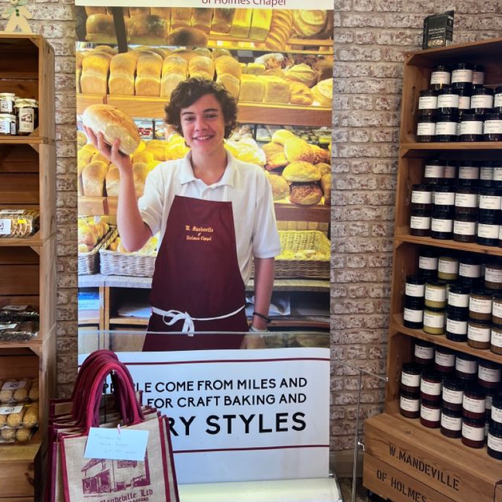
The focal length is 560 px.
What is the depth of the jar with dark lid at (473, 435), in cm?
218.8
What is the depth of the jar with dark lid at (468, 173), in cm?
225.2
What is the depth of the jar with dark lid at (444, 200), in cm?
227.3
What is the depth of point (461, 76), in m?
2.250
